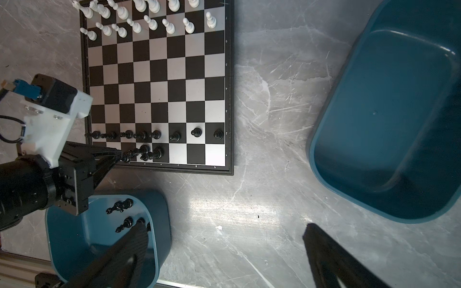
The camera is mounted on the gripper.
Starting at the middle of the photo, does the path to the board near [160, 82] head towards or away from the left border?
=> towards
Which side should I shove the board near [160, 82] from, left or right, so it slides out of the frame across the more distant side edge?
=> left
